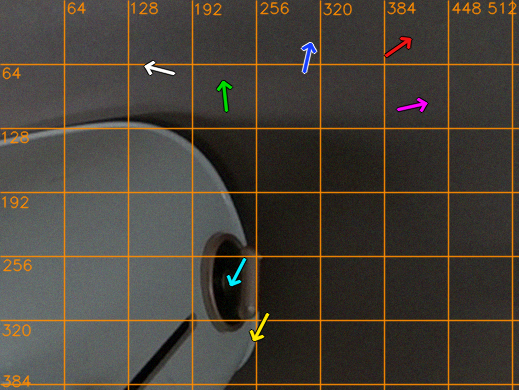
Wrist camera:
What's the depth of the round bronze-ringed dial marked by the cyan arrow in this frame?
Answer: 24.4 centimetres
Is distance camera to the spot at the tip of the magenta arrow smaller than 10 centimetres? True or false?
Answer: False
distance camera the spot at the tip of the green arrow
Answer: 26.5 centimetres
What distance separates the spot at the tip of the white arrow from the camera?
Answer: 27.3 centimetres
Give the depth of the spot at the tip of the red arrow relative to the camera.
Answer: 23.7 centimetres
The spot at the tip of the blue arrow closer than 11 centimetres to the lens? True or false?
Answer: False
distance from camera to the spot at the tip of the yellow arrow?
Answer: 28.1 centimetres
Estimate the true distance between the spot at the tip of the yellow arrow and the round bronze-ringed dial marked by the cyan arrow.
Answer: 4.8 centimetres
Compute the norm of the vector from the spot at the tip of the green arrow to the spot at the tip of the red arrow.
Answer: 7.5 centimetres
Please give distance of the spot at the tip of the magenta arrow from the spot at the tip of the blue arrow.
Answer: 4.9 centimetres
